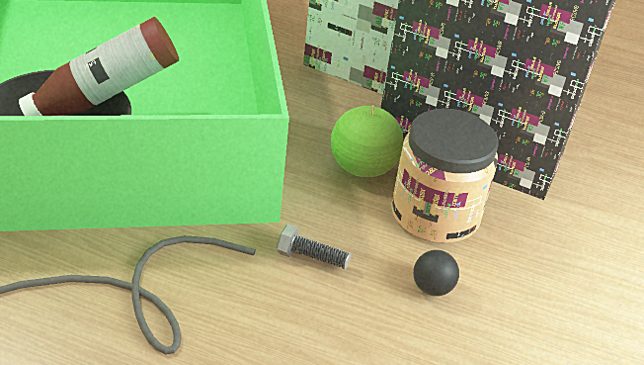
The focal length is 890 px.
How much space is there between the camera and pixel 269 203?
31.92 inches

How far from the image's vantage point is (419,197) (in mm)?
796

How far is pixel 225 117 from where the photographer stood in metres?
0.74

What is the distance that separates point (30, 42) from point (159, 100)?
7.08 inches

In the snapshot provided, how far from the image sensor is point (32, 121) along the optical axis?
2.350 ft

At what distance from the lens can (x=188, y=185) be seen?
0.78 metres

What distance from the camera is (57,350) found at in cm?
69.6

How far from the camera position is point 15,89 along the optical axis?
0.88 meters

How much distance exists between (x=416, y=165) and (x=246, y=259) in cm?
17.0

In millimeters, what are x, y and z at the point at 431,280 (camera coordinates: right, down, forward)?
(92, 82, 751)

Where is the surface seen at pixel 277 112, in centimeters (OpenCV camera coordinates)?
(-4.0, -6.2, 78.8)

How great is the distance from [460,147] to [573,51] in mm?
133

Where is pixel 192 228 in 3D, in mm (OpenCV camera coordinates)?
(-117, 41, 812)

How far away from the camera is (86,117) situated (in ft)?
2.38

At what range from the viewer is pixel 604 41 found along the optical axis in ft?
3.76
